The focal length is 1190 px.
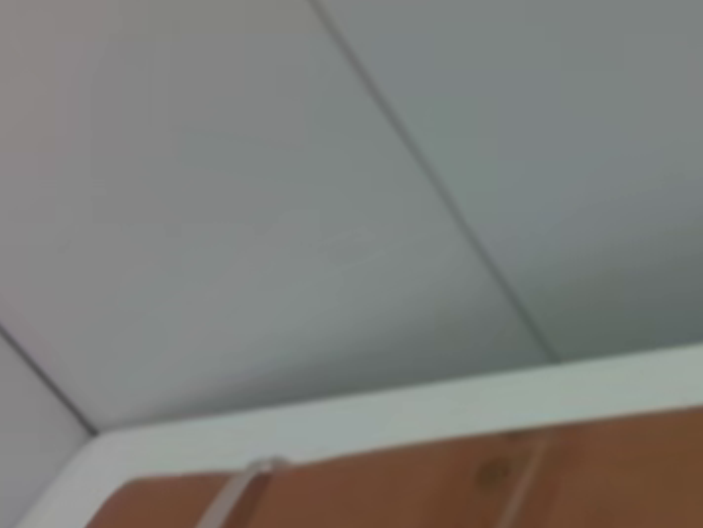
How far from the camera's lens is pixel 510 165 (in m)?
0.655

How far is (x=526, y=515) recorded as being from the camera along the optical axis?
0.321 m

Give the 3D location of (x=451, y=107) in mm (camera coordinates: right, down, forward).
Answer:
(53, -84, 649)

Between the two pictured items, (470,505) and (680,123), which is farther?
(680,123)

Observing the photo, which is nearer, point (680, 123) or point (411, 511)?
point (411, 511)

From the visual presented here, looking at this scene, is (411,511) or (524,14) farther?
(524,14)

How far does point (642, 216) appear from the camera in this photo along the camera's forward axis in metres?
0.634

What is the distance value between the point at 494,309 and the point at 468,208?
7.2 centimetres

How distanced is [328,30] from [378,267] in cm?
16.0

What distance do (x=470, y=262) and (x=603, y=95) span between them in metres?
0.145

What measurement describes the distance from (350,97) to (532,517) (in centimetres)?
38.7

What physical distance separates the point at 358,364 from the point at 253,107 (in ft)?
0.664

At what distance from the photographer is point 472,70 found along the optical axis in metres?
0.627

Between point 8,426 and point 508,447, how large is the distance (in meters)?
0.730

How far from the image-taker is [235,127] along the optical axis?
27.81 inches

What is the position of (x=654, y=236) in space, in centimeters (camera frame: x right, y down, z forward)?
(15.9, -1.4, 63.7)

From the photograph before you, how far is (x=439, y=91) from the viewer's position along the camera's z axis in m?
0.646

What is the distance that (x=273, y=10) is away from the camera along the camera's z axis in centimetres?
64.9

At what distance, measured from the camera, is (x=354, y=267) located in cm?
74.8

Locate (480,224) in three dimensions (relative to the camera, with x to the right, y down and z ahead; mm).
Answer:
(74, -23, 691)

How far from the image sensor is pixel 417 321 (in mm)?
756
